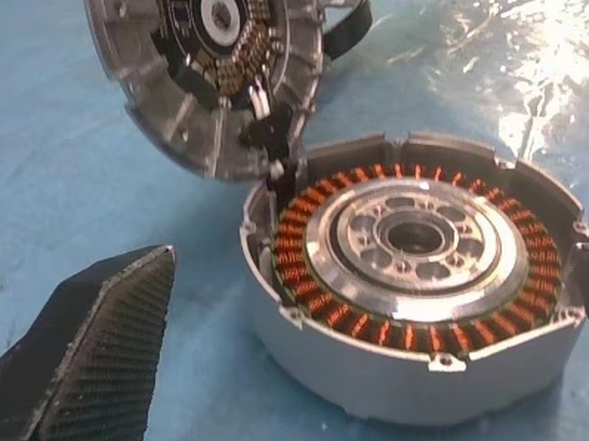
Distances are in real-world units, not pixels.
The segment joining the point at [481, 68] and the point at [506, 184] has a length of 0.154 meters.
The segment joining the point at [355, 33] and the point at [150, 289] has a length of 0.241 meters.
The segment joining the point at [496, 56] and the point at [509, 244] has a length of 0.199 meters.
